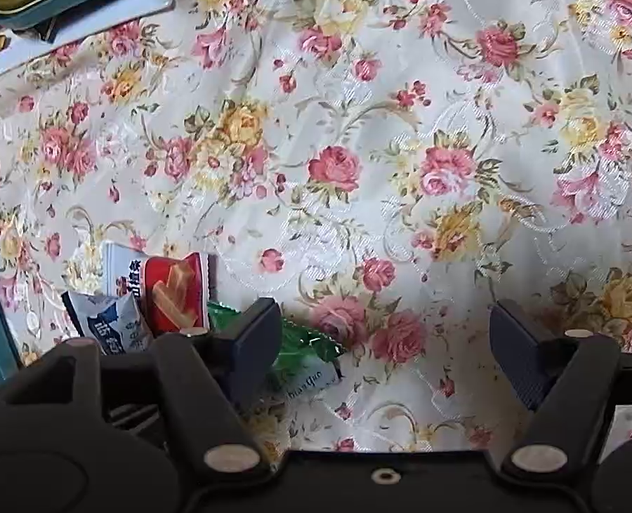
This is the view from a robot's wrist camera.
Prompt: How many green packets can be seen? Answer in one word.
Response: One

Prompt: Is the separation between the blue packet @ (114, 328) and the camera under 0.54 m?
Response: Yes

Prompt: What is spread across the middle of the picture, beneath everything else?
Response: A floral tablecloth

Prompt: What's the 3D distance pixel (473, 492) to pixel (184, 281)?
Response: The segment joining pixel (473, 492) and pixel (184, 281) has a length of 0.24 m.

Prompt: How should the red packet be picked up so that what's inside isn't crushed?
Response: Gently, without squeezing hard

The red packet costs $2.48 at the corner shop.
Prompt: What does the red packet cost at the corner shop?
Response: $2.48

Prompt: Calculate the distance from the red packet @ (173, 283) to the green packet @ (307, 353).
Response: The 3D distance between the red packet @ (173, 283) and the green packet @ (307, 353) comes to 0.08 m.

